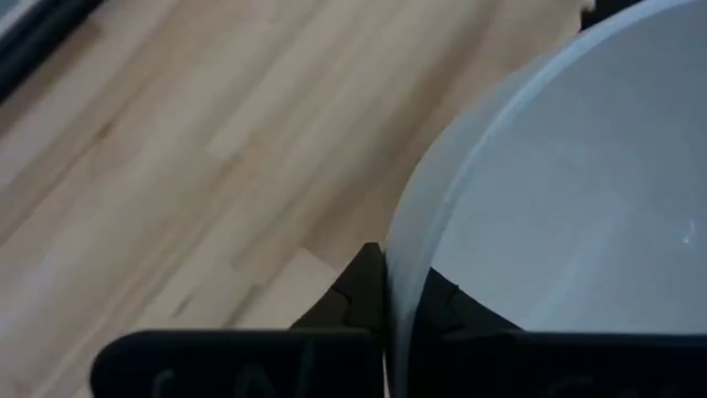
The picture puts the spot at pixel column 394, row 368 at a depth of 7.6 centimetres.
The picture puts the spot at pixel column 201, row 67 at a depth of 29.9 centimetres.
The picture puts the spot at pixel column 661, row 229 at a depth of 13.8 centimetres.
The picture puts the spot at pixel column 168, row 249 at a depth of 29.3 centimetres.
